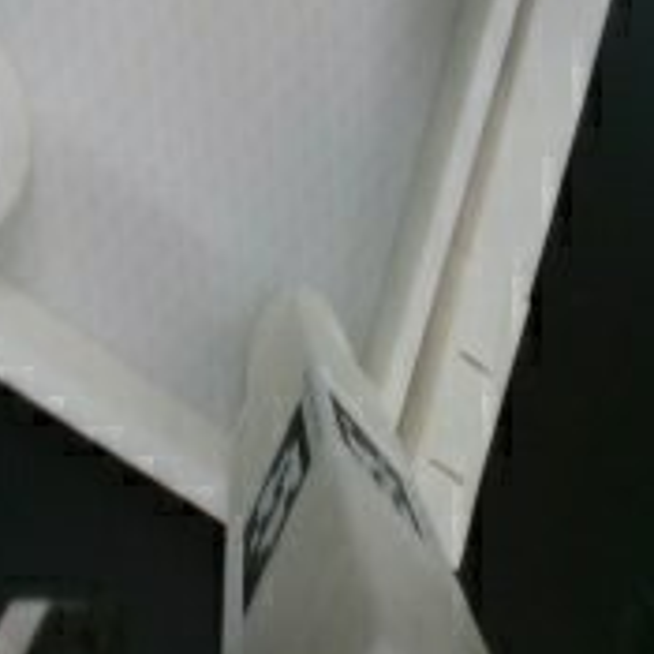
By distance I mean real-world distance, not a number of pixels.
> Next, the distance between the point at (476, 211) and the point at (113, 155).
Somewhere around 104 millimetres.
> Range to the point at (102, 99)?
The depth is 170 millimetres.
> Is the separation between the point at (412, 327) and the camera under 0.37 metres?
yes
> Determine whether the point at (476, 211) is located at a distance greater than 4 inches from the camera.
yes
